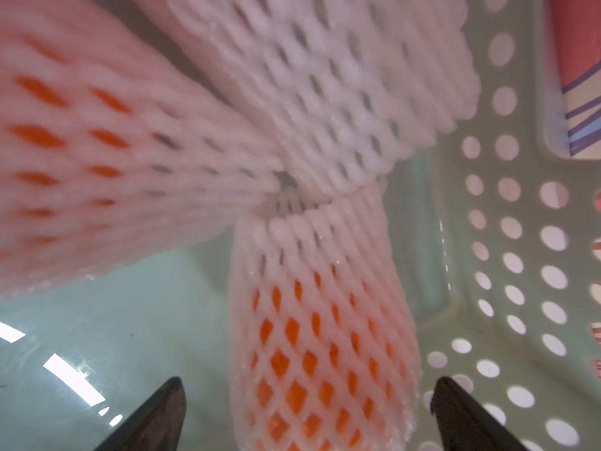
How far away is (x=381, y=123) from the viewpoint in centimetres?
6.6

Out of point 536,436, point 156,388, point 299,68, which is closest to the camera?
point 299,68

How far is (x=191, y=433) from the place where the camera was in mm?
129

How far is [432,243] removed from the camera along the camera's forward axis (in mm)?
143

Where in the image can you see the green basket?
[520,255]

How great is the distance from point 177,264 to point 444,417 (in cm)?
10.3

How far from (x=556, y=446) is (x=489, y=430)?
54 mm

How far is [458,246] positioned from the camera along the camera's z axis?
0.140 meters

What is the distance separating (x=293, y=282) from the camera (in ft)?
0.243

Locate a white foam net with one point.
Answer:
(341,89)

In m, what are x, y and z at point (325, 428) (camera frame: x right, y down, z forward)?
(0.007, 0.050, 0.076)

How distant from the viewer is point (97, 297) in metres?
0.106

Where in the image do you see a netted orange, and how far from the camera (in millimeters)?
[324, 358], 75 millimeters

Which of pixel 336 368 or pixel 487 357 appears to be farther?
pixel 487 357

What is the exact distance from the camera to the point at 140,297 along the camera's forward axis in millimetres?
110

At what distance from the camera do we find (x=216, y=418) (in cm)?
13.1

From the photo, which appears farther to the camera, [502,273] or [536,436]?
[502,273]

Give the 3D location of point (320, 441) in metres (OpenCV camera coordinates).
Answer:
(0.005, 0.053, 0.075)

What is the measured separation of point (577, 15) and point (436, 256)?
0.480ft

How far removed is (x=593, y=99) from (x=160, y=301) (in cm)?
25.3
